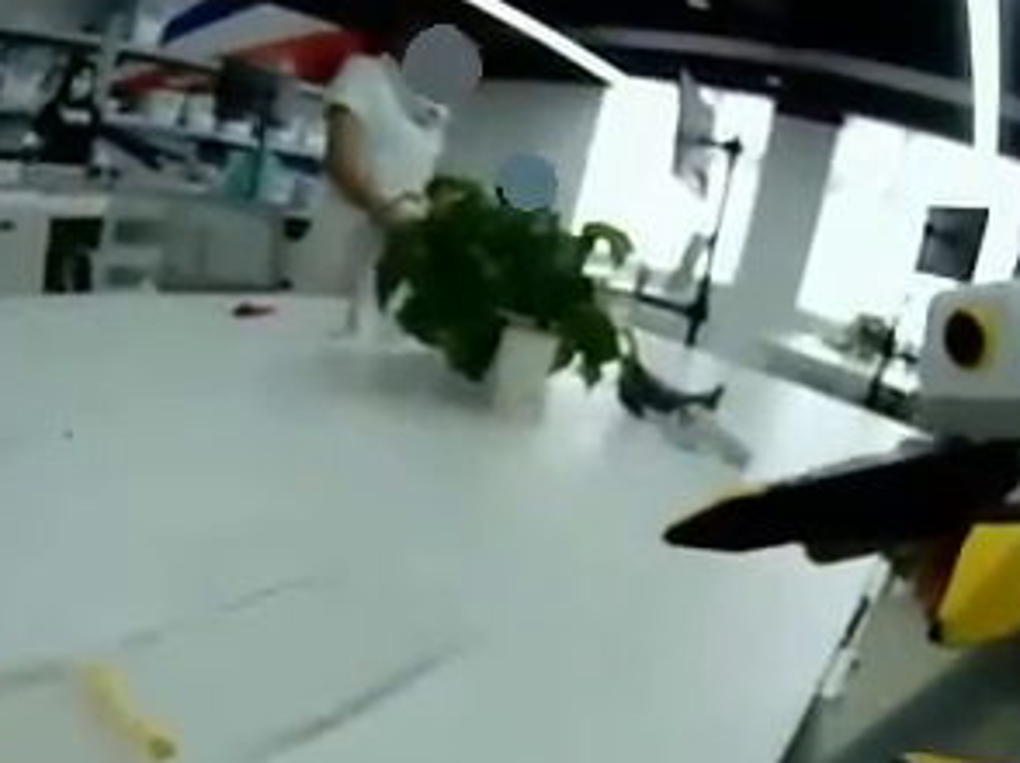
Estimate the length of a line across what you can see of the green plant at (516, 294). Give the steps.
Actual span: about 32.3 cm
Edge pixels: (382, 252), (617, 326)
Span in the image = sqrt((617 - 382)^2 + (326 - 252)^2) = 246 px
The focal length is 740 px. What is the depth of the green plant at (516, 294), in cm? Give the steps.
Distance from the camera = focal length * actual span / span in the image = 740 * 32.3 / 246 = 97.2 cm
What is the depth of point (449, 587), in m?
0.503
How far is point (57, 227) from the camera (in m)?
2.561
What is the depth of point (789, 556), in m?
0.699
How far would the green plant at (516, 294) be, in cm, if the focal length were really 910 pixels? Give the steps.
Distance from the camera = focal length * actual span / span in the image = 910 * 32.3 / 246 = 119.5 cm
